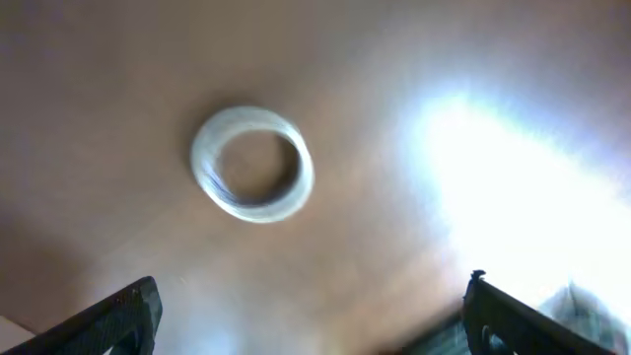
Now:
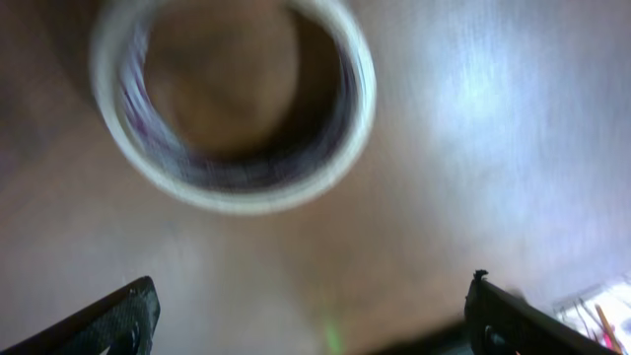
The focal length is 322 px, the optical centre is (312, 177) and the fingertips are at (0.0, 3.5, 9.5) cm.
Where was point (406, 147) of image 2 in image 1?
[339, 187]
